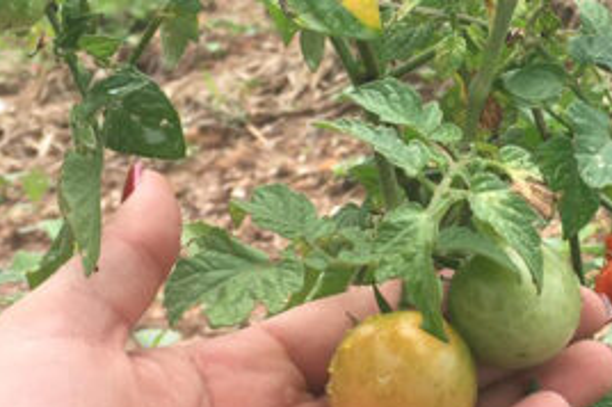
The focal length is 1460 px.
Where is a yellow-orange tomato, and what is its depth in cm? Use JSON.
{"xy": [400, 385], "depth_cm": 40.0}
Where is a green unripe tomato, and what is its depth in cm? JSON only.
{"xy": [514, 309], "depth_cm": 40.2}
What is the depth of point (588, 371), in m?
0.44
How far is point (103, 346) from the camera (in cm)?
42.6
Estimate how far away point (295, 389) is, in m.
0.47
